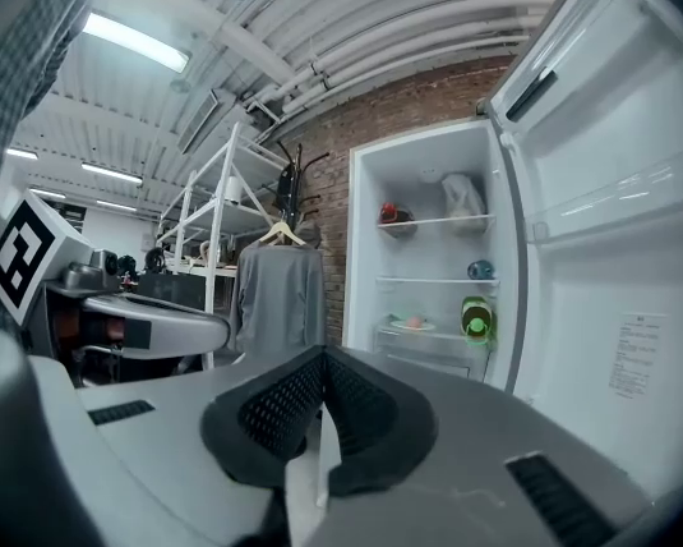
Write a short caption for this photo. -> Robot gripper facing an open fridge beside a hanging grey shirt
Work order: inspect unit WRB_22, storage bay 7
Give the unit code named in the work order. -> WRB_22
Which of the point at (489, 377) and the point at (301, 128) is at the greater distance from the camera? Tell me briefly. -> The point at (301, 128) is farther.
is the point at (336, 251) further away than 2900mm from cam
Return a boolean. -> false
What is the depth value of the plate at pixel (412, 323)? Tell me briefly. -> 645mm from the camera.
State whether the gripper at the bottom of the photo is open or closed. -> Closed, or nearly so
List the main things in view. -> Gripper, fridge, plate, bottle, plastic bag, hanging grey shirt, coat rack, white shelving, ceiling lights
